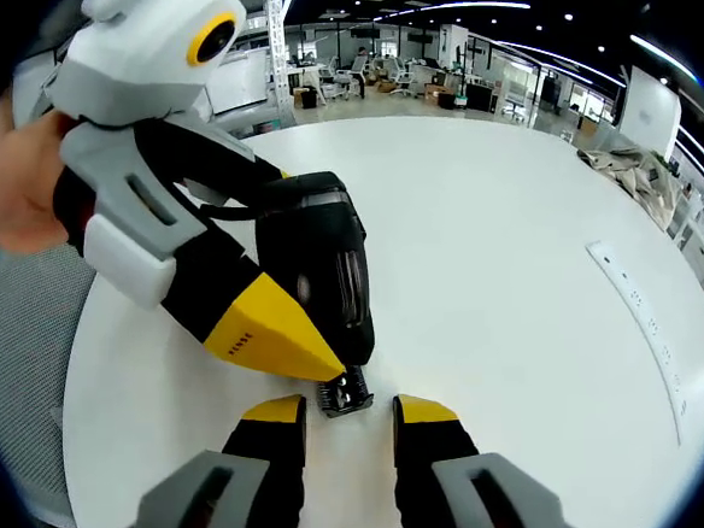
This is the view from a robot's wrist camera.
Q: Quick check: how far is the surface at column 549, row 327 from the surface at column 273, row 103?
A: Approximately 110.3 centimeters
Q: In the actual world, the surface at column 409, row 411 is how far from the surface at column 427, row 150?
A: Approximately 36.0 centimeters
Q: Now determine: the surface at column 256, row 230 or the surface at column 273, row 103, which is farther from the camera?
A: The surface at column 273, row 103
